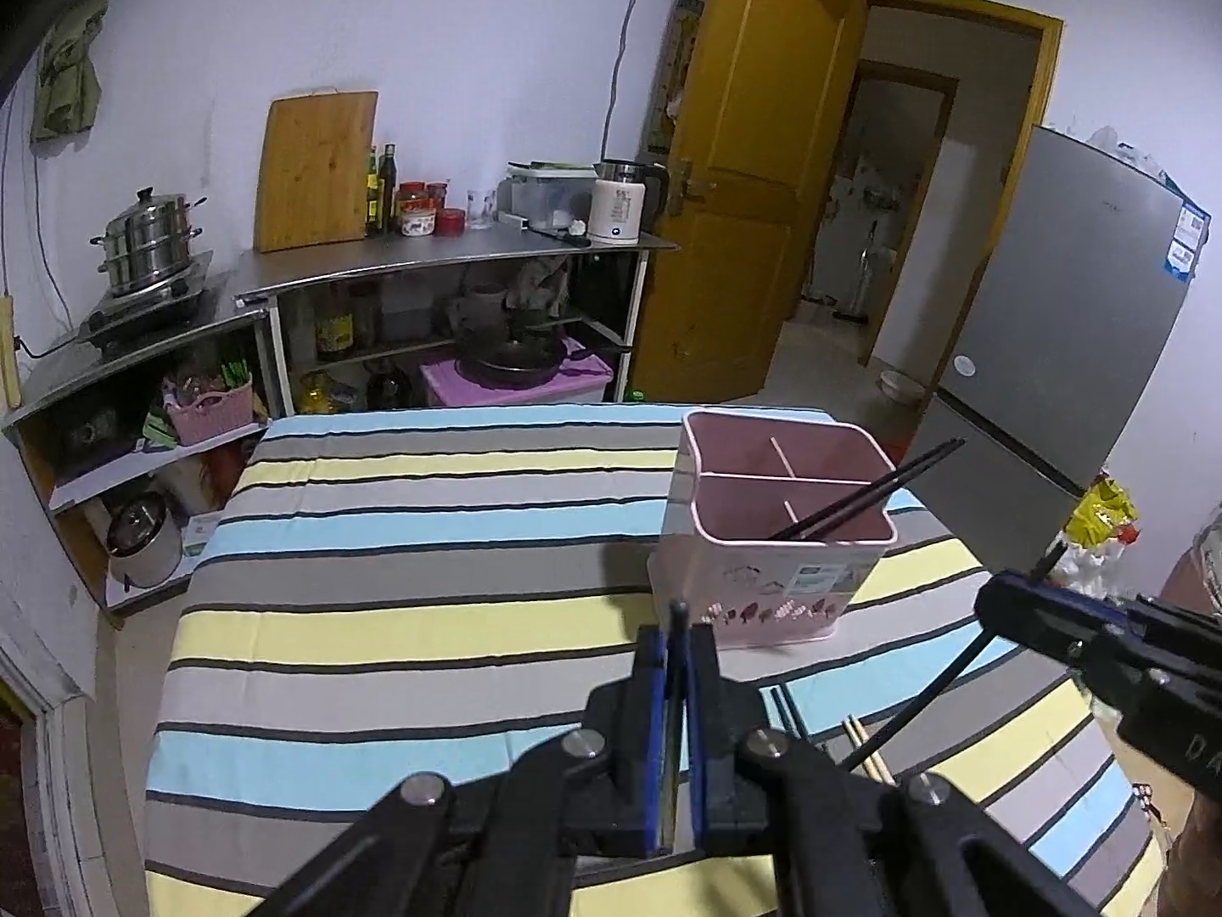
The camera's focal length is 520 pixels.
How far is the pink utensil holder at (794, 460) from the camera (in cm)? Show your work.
Real size ≈ 16.8 cm
Opposite edges: (763, 645), (785, 420)
Size in pixels = sqrt((785 - 763)^2 + (645 - 420)^2) = 226 px
Depth = focal length * real size / size in pixels = 520 * 16.8 / 226 = 38.7 cm
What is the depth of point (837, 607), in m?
0.383
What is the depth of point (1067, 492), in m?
1.003
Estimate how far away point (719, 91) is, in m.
1.241
